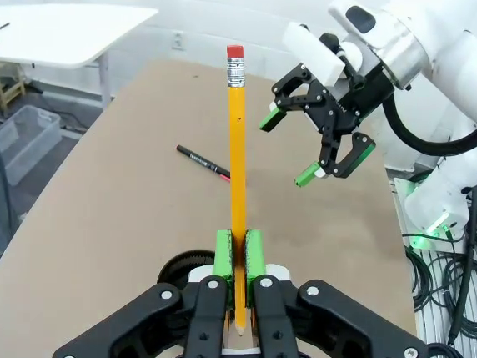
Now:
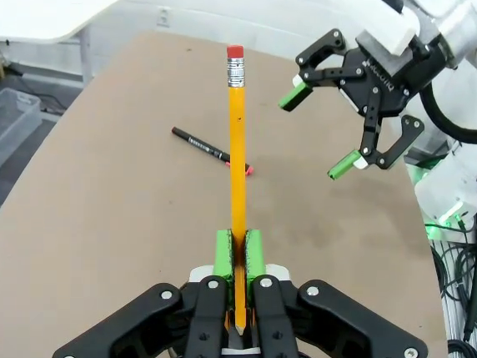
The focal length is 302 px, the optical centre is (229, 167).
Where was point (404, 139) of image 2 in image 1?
[355, 152]
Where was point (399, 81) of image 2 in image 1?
[348, 104]
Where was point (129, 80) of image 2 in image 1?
[143, 104]
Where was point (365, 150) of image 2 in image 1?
[322, 162]
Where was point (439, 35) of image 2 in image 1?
[381, 63]
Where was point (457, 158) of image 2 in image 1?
[442, 172]
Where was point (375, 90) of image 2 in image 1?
[331, 113]
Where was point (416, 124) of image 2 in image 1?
[364, 139]
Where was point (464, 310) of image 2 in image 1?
[450, 316]
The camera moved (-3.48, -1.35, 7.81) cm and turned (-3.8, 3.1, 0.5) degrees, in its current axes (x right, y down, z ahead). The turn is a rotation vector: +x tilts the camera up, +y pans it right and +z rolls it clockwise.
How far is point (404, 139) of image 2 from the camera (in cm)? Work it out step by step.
Match in image 1: (355, 152)
Lens distortion: too large to triangulate
Estimated depth ≈ 23.5 cm
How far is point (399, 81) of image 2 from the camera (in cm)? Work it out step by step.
Match in image 1: (348, 104)
Lens distortion: too large to triangulate
Estimated depth ≈ 22.9 cm
